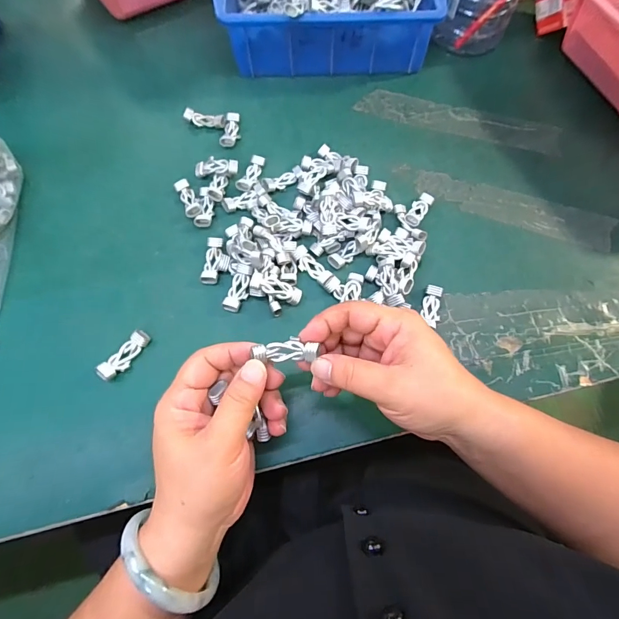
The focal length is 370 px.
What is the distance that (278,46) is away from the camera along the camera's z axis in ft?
1.294

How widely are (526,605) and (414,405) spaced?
9.7cm

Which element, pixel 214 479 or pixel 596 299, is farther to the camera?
pixel 596 299

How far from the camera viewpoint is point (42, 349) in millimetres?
323

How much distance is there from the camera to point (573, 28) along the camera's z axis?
1.292 feet

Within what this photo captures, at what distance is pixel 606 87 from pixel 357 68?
287mm

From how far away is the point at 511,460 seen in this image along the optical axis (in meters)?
0.222

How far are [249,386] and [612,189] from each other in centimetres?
42.9

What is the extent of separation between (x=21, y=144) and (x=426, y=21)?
0.447 meters

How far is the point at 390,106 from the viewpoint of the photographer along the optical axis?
40.9cm

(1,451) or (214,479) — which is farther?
(1,451)

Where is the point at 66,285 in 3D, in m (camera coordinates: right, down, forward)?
(-0.217, -0.023, 0.345)

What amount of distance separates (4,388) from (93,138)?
0.272 meters

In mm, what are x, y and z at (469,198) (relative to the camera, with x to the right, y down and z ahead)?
(166, -116, 365)

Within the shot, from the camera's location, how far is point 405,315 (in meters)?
0.228

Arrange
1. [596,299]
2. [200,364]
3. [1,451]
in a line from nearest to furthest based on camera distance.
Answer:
[200,364] → [1,451] → [596,299]

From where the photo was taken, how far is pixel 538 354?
30.9cm

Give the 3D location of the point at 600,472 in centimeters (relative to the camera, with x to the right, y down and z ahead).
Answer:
(18.5, 10.3, 22.6)

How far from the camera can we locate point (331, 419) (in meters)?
0.297

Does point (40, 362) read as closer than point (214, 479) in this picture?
No

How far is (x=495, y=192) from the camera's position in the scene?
1.209ft

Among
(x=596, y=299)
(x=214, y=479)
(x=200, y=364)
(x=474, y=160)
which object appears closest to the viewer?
(x=214, y=479)

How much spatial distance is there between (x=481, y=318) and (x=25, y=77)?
1.899 feet
